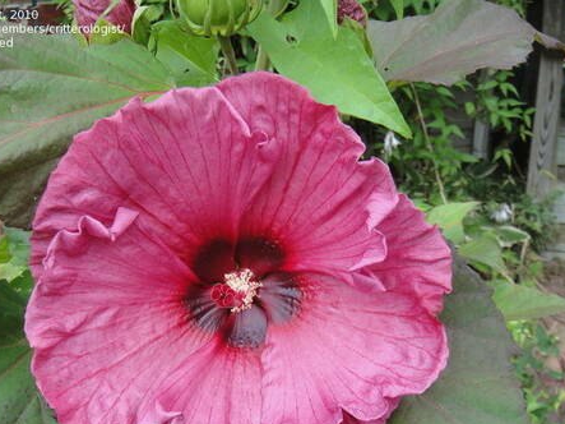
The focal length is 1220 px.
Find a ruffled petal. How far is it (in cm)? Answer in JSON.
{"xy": [110, 332], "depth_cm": 55.7}
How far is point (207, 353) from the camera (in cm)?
58.4
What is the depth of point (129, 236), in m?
0.555
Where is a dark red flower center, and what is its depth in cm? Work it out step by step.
Pixel: (241, 290)
Opposite edges: (185, 305), (295, 276)
Size in pixels = sqrt((295 - 185)**2 + (305 - 276)**2) = 114 px
Physical size ~ 5.7 cm
Depth = focal length * physical size / size in pixels = 1220 * 5.7 / 114 = 61.0 cm
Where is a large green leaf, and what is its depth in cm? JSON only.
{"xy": [12, 119], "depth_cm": 57.8}
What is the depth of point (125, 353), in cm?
56.0
